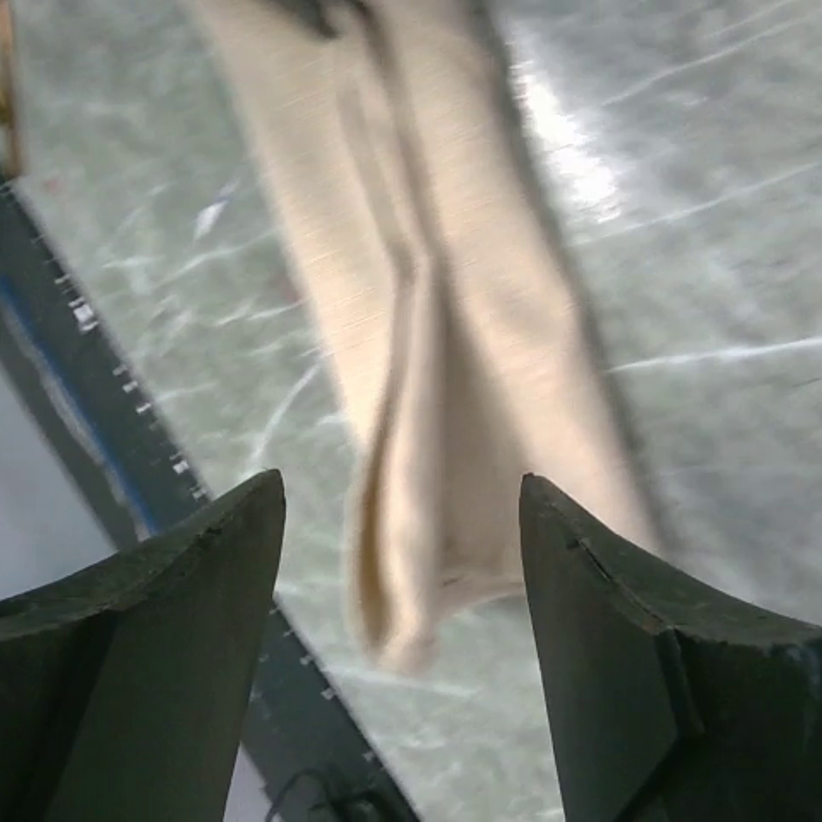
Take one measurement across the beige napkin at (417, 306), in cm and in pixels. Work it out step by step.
Real span ≈ 19.2 cm
Edges: (332, 41), (510, 593)
Apparent span = √((510 - 332)² + (593 - 41)²) = 580 px
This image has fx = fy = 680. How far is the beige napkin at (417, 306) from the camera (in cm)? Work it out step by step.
Distance = focal length × real span / apparent span = 680 × 19.2 / 580 = 22.5 cm
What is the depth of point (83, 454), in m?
0.41
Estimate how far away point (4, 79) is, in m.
0.34
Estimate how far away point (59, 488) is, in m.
0.45
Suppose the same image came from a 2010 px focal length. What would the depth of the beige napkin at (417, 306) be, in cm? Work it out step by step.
Distance = focal length × real span / apparent span = 2010 × 19.2 / 580 = 66.5 cm
